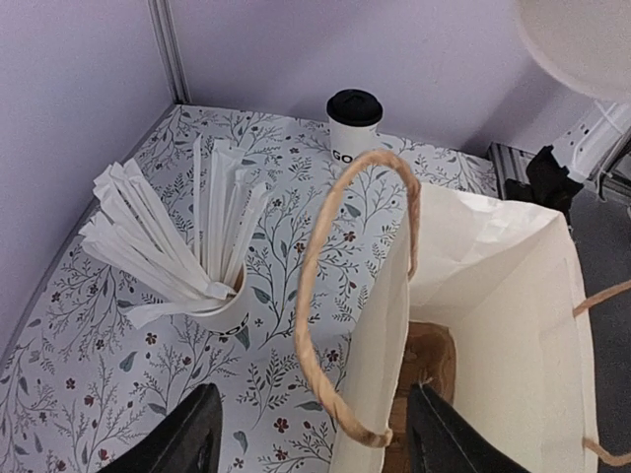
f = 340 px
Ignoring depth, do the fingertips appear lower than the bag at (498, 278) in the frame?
yes
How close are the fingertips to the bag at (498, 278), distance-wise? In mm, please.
221
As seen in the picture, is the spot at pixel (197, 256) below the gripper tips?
no
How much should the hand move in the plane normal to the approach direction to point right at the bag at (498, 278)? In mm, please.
right 154, down 56
